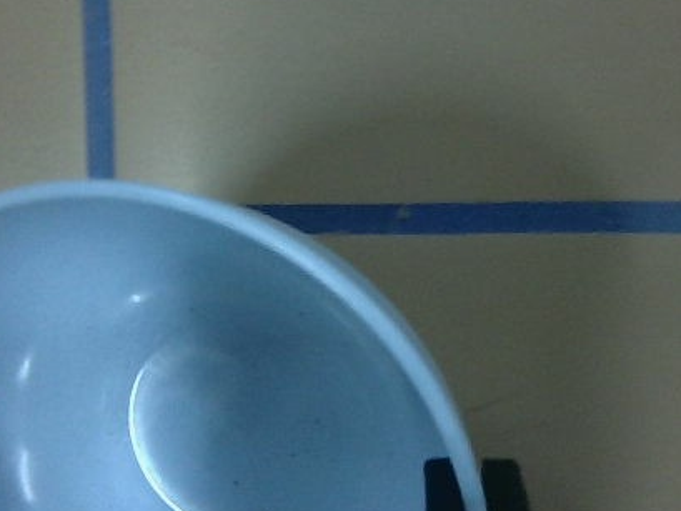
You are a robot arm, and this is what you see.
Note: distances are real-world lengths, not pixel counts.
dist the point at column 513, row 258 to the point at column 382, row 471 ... 87 millimeters
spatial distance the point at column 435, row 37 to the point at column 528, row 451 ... 137 millimeters
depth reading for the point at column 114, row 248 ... 178 millimeters
